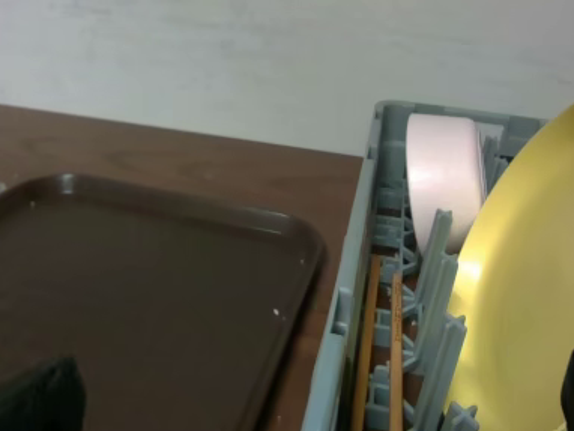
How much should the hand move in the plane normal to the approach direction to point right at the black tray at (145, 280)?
Left 13.1 centimeters and down 12.9 centimeters.
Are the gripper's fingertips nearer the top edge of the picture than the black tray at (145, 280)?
No.
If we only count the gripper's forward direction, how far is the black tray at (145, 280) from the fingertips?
About 24.8 centimeters.
